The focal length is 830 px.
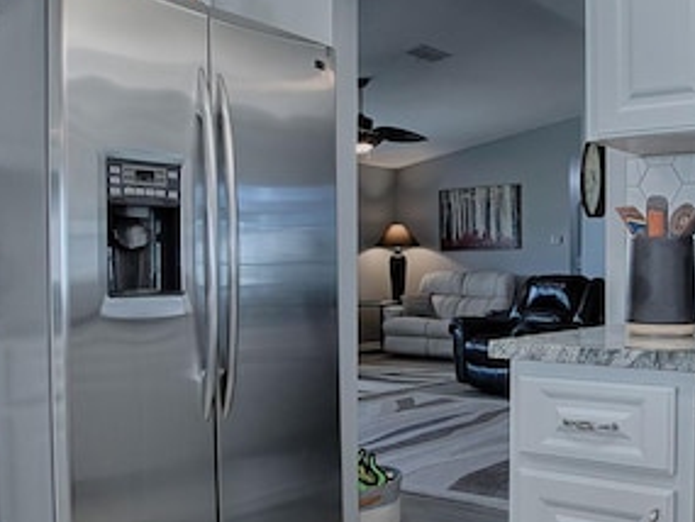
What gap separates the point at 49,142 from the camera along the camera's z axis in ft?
7.32

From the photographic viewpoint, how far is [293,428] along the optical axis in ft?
8.74

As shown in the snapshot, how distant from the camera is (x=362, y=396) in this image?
21.8 feet

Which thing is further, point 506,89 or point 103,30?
point 506,89

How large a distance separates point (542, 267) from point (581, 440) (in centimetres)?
822

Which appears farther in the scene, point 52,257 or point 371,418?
point 371,418

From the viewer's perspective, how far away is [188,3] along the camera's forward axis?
8.05ft

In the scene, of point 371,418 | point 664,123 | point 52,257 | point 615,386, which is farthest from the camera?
point 371,418

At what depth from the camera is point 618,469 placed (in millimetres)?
1496

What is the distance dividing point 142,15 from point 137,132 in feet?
1.01

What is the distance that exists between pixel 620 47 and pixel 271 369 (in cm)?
139

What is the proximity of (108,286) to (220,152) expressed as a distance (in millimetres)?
481

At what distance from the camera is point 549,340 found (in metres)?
1.70

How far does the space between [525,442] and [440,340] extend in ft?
24.9

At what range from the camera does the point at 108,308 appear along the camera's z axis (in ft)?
7.46

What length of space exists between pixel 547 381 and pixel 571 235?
8017mm

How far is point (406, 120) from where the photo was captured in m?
9.01

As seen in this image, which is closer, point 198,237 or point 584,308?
point 198,237

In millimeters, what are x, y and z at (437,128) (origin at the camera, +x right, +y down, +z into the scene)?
(1032, -1483, 9353)

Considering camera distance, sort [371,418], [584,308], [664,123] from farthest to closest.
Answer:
[584,308]
[371,418]
[664,123]

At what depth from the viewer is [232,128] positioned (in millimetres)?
2514

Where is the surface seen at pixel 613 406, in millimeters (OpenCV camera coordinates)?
(498, 274, 1498)

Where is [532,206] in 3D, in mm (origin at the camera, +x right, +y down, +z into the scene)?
(2195, -651, 9662)
